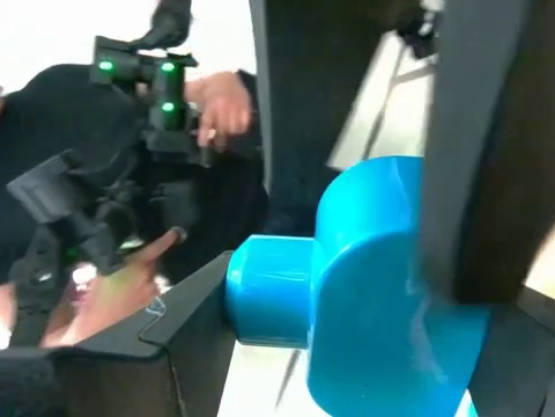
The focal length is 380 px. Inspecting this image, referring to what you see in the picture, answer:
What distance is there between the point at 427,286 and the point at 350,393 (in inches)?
1.30

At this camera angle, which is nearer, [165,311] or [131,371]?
[131,371]

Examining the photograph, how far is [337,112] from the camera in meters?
0.10

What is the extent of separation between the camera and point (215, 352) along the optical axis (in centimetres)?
8.2

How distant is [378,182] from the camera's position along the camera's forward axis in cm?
7.8

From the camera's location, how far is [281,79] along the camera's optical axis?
3.67 inches

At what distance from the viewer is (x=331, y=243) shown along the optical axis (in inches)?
2.86

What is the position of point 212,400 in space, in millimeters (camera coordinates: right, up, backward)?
(-13, -40, -80)

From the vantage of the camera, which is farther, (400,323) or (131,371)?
(400,323)

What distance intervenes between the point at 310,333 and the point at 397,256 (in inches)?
1.01

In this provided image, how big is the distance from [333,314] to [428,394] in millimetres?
31

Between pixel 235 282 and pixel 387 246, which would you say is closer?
pixel 387 246

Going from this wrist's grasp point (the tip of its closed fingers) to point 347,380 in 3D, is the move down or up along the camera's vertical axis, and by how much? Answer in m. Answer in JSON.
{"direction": "down", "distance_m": 0.020}

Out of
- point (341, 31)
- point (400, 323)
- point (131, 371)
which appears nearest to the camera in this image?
point (131, 371)

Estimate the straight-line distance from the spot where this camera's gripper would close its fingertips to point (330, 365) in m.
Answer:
0.03

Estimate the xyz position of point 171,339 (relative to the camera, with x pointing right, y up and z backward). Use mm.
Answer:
(-17, -21, -62)

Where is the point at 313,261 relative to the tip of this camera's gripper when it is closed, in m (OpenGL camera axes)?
(-0.012, 0.006, 0.026)

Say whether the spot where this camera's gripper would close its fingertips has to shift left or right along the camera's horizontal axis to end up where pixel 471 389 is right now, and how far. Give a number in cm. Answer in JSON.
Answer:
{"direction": "right", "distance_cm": 2.4}

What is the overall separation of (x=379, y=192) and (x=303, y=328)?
0.107 feet

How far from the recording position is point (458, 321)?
7.3 centimetres

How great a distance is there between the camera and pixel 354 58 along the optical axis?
0.10 meters

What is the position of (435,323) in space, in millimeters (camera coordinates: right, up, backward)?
(32, -23, -73)

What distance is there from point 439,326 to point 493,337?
12mm

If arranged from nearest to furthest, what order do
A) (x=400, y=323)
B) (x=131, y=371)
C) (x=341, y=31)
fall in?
(x=131, y=371) < (x=400, y=323) < (x=341, y=31)

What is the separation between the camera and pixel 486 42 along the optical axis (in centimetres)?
3.5

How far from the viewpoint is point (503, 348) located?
71 millimetres

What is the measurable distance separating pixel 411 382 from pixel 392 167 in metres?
0.05
